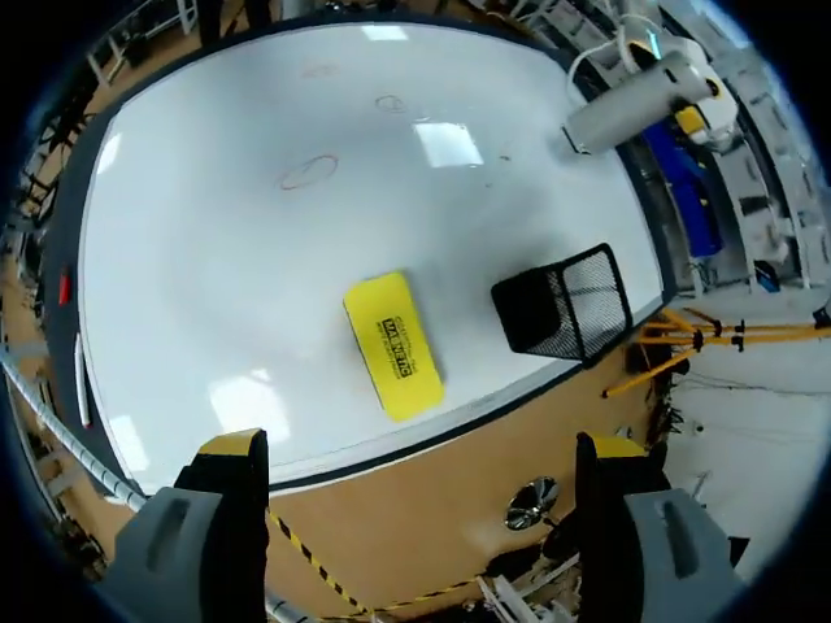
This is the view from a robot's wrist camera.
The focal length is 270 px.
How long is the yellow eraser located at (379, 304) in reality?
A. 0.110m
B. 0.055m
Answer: A.
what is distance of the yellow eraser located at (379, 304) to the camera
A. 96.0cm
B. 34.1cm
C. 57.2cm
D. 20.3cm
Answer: D.
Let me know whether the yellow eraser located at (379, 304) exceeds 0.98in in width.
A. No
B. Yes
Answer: B.
